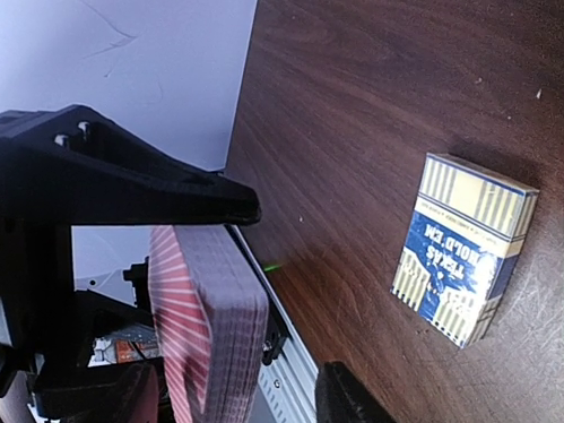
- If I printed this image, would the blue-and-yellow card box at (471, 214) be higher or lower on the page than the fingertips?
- higher
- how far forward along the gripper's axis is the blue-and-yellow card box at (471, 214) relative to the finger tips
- 8.3 centimetres
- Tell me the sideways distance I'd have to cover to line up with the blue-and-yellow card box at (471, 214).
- right by 11.9 centimetres
